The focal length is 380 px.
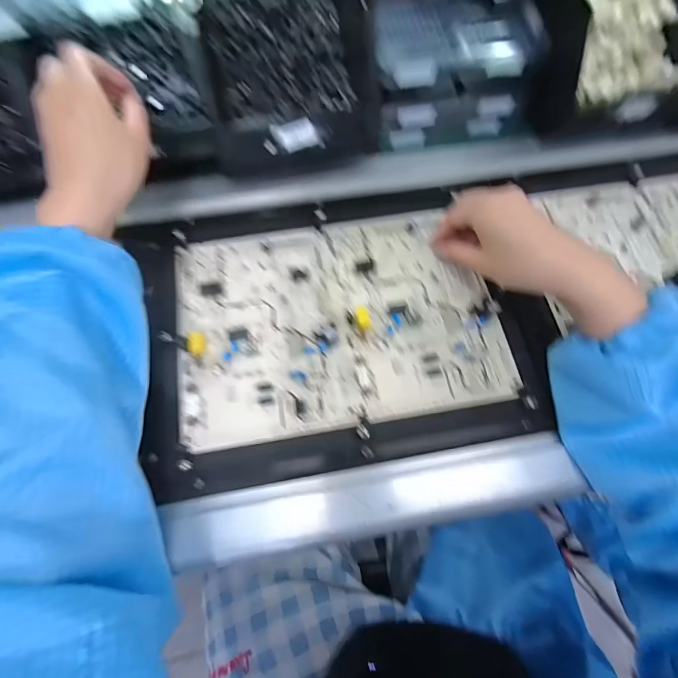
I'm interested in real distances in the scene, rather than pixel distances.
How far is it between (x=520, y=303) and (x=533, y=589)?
1.114ft

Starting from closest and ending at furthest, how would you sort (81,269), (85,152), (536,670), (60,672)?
(60,672) → (81,269) → (85,152) → (536,670)

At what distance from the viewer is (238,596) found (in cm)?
43.8

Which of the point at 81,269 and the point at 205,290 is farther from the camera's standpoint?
the point at 205,290

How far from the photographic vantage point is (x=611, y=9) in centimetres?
38.6

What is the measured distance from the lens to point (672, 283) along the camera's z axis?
0.361 meters

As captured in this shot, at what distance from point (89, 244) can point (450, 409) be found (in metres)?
0.285

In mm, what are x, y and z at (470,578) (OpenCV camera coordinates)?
(150, 273, 433)

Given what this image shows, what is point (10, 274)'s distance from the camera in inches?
8.05

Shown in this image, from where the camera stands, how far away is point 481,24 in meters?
0.368

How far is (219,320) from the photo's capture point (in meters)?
0.349

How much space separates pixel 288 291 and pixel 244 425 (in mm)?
129

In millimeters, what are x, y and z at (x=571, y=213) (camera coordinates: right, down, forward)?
(239, -129, 390)

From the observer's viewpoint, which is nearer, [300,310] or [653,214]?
[300,310]

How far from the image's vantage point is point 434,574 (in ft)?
1.445

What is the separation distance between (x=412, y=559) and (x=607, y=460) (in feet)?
1.010

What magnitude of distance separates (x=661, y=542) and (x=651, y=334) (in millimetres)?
140

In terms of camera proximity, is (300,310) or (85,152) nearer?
(85,152)

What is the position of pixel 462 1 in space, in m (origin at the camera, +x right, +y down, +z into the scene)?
(0.122, -0.331, 0.373)

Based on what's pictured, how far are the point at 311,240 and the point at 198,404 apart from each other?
189 millimetres

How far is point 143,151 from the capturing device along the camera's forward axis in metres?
0.285

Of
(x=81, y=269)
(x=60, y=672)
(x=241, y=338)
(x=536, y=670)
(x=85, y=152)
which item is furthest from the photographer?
(x=536, y=670)

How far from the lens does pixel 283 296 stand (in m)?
0.360
